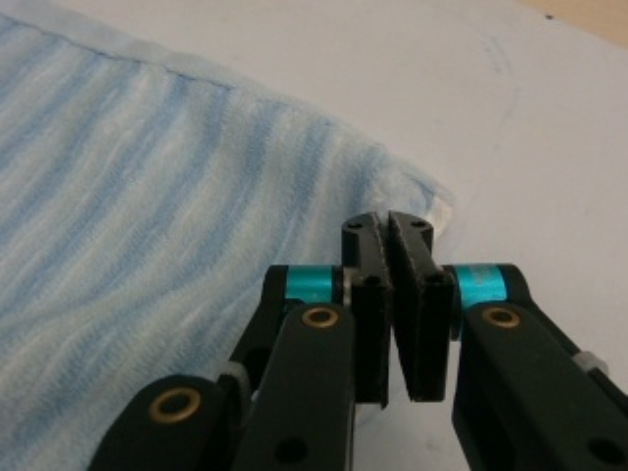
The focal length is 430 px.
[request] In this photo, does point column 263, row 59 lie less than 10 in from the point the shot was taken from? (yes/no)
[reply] Yes
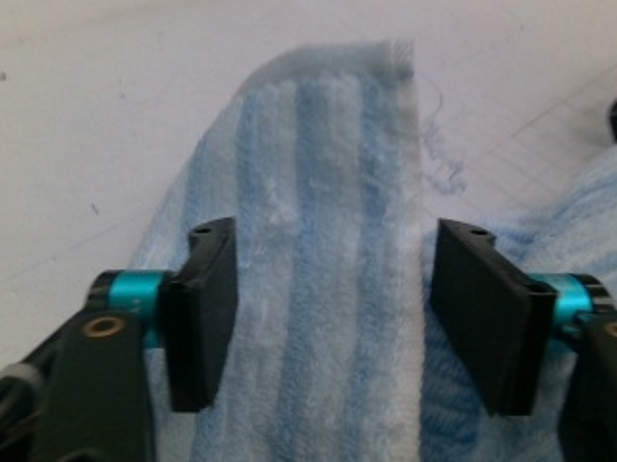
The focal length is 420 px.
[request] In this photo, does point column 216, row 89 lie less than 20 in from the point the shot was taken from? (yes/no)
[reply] Yes
